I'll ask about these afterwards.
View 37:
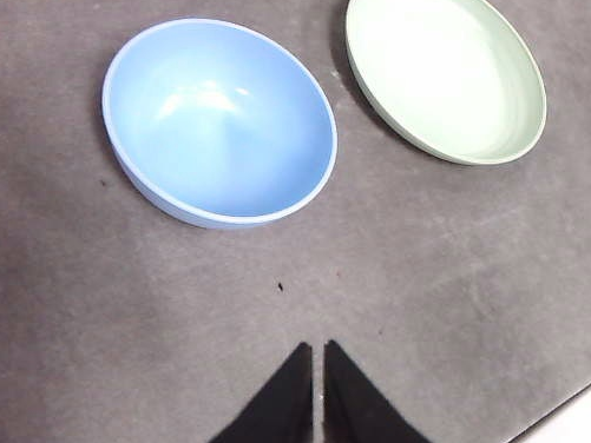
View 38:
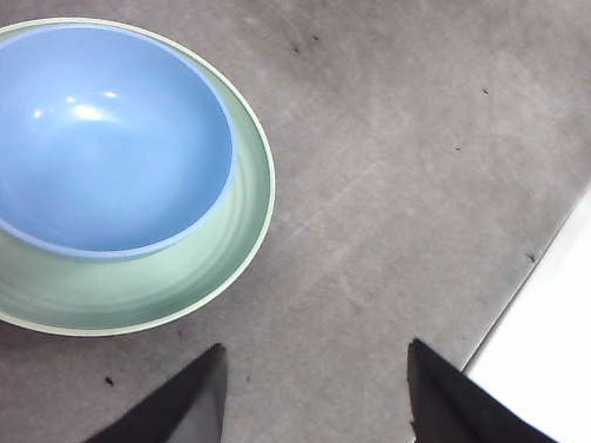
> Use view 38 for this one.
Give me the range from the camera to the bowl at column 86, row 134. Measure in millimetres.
It's roughly 304 mm from the lens.
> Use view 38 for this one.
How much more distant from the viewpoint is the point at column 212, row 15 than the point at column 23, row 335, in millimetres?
That's about 127 mm.
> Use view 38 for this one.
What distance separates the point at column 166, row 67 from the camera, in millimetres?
300 mm.
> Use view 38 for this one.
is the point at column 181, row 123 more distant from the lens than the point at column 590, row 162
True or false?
false
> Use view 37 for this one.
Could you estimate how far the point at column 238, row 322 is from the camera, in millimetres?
The camera is 322 mm from the point at column 238, row 322.
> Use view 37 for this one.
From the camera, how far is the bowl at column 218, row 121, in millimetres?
Somewhere near 361 mm.
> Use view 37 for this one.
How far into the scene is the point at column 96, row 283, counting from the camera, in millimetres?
That's 303 mm.
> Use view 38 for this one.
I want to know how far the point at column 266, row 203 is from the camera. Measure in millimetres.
That's 315 mm.
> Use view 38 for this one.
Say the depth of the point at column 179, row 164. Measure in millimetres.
That's 309 mm.
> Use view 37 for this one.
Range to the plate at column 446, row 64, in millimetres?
Depth: 487 mm.
